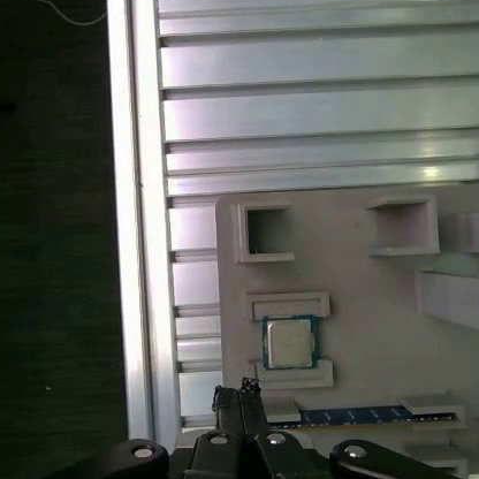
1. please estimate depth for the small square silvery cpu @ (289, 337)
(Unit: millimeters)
311 millimeters
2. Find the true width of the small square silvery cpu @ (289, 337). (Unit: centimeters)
3.6 centimeters
